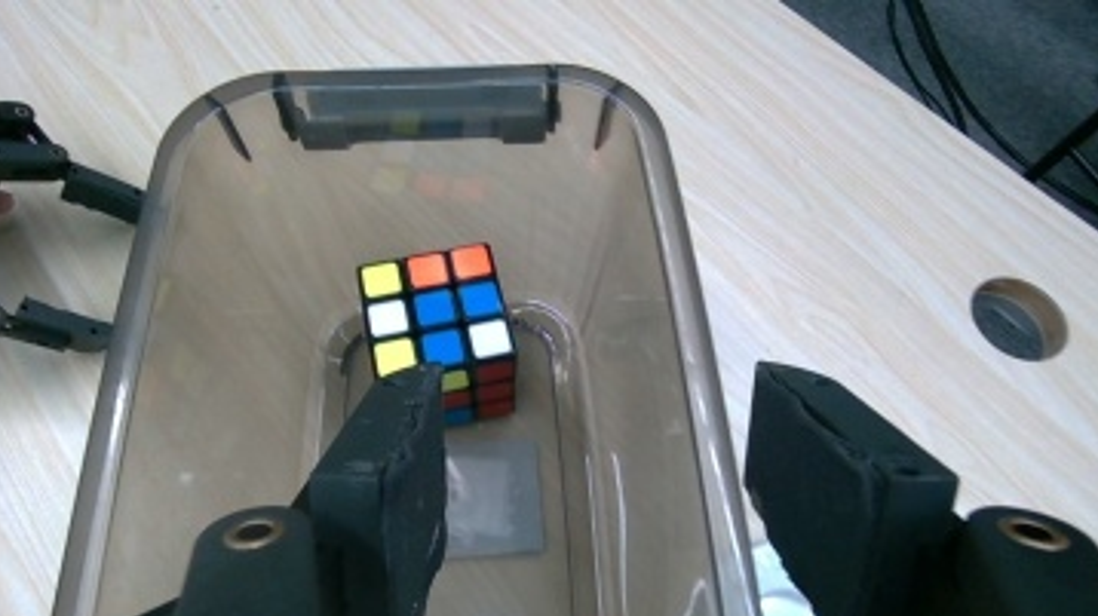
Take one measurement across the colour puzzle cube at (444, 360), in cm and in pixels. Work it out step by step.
Real size ≈ 7.7 cm
Opposite edges: (423, 253), (457, 424)
Size in the image = √((457 - 423)² + (424 - 253)²) = 174 px
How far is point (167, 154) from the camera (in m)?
0.211
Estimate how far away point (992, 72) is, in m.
1.309
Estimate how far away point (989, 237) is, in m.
0.366
